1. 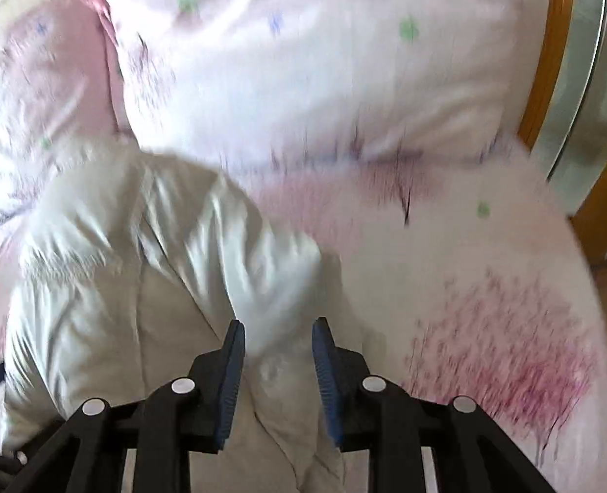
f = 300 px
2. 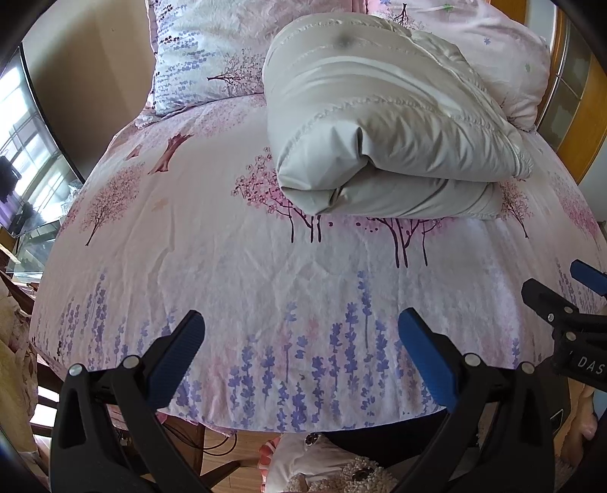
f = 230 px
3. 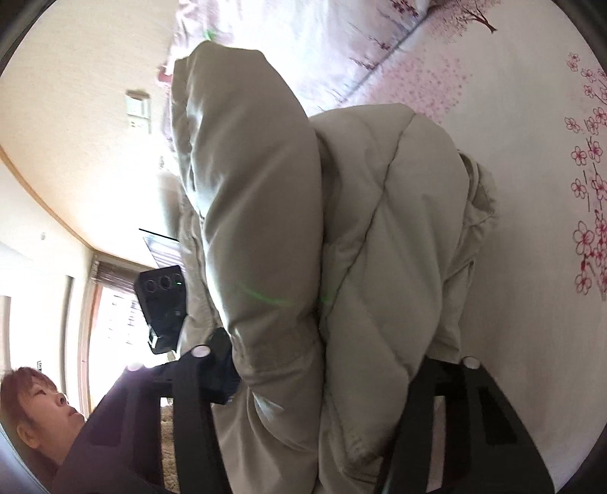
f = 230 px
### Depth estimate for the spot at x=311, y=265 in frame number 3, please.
about 3.0in

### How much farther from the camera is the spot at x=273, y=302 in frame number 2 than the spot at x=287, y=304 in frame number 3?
3.8in

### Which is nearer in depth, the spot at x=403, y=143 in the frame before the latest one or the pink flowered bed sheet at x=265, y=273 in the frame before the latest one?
the spot at x=403, y=143 in the frame before the latest one

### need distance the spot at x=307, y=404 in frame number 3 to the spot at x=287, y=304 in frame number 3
about 1.6in

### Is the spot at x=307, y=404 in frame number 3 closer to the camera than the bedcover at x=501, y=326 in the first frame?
yep

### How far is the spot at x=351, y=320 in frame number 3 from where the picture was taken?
about 2.7in

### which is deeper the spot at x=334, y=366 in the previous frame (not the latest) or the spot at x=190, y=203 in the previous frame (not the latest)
the spot at x=190, y=203 in the previous frame (not the latest)

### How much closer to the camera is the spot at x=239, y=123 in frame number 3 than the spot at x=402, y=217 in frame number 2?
4.3in

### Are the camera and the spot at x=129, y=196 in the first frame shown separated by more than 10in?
nope

